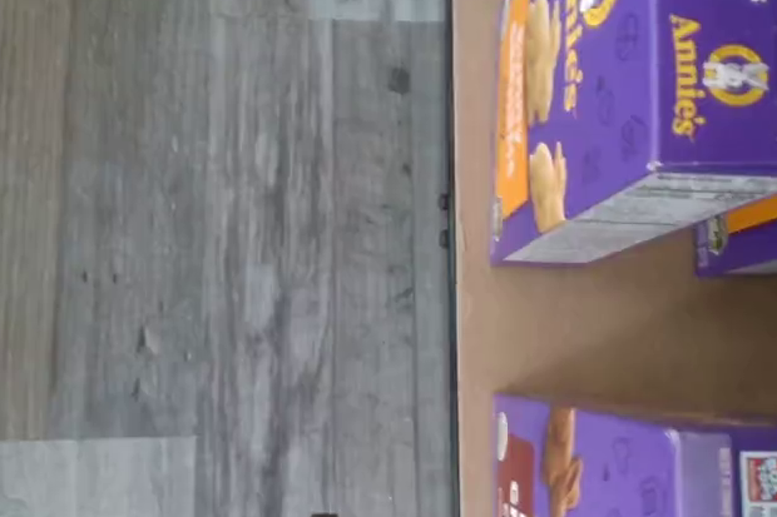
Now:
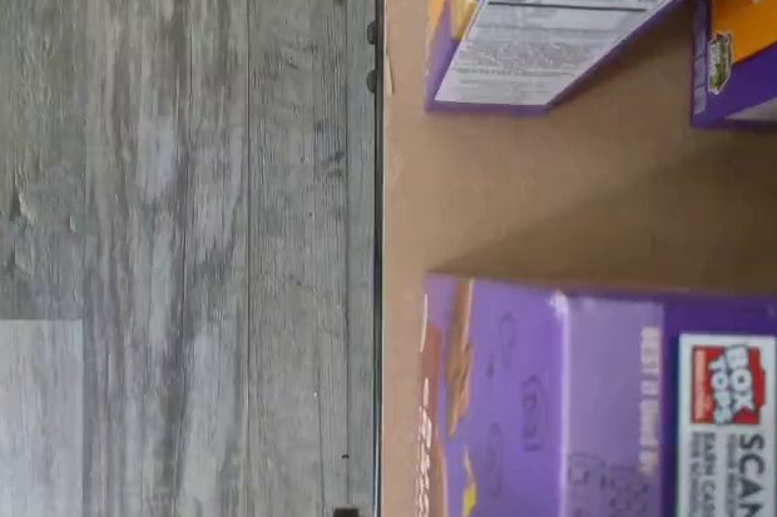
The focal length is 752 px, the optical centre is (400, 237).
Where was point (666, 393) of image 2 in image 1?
[734, 485]
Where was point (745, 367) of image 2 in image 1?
[776, 469]
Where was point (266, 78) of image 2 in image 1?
[348, 231]
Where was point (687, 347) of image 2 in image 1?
[744, 458]
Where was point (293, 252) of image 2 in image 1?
[371, 374]
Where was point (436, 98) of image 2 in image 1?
[506, 258]
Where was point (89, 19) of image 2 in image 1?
[207, 187]
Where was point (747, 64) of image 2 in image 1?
[739, 236]
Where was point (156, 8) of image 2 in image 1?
[261, 178]
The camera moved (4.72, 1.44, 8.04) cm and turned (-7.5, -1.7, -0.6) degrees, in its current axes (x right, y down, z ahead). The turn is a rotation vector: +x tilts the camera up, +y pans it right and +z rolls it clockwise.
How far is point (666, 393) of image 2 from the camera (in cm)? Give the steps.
Match in image 1: (734, 485)
Lens distortion: small
With the camera's turn undone = (734, 485) rotated by (7.5, 1.7, 0.6) degrees = (747, 386)
Shift in x = 747 - 666 = 81 px
Pixels from centre = 747 - 400 = 347 px
Depth = (focal length * move right - pixels from centre * move ahead) / shift = (752 * 4.72 - 347 * 8.04) / 81 = (3549.44 - 2789.88) / 81 = 759.56 / 81 = 9.4 cm
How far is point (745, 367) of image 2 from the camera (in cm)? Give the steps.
Match in image 1: (776, 469)
Lens distortion: small
With the camera's turn undone = (776, 469) rotated by (7.5, 1.7, 0.6) degrees = (790, 371)
Shift in x = 790 - 745 = 45 px
Pixels from centre = 790 - 400 = 390 px
Depth = (focal length * move right - pixels from centre * move ahead) / shift = (752 * 4.72 - 390 * 8.04) / 45 = (3549.44 - 3135.6) / 45 = 413.84 / 45 = 9.2 cm
